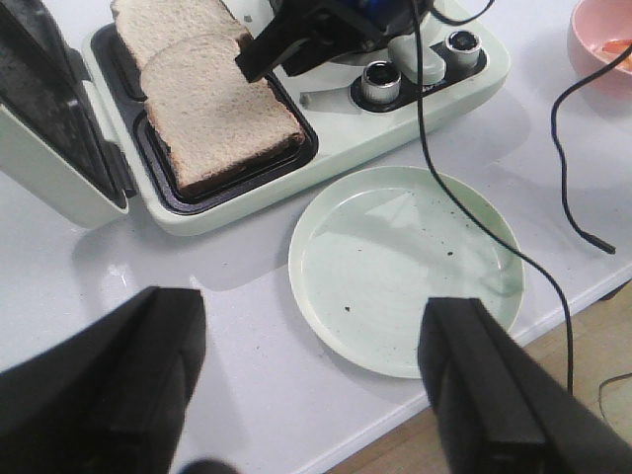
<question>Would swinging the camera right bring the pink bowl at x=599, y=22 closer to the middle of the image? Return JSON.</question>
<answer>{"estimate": "yes"}</answer>
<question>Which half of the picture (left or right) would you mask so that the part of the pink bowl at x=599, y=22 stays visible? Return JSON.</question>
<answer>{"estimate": "left"}</answer>
